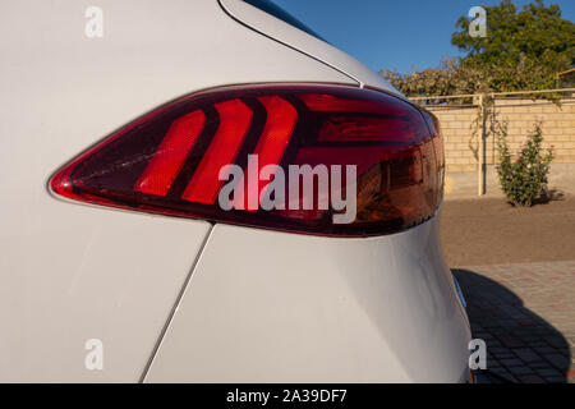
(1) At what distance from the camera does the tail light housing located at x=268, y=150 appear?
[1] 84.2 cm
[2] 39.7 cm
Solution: 1
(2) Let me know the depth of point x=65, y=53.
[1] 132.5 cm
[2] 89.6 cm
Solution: 2
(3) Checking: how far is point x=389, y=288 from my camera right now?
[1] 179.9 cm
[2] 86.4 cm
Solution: 2
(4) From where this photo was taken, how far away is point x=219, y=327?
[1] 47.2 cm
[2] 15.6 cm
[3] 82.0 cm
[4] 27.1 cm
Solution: 3
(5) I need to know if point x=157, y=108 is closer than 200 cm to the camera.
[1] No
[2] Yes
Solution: 2
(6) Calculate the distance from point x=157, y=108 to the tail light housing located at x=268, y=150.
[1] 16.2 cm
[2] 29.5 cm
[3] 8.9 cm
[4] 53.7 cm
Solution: 1
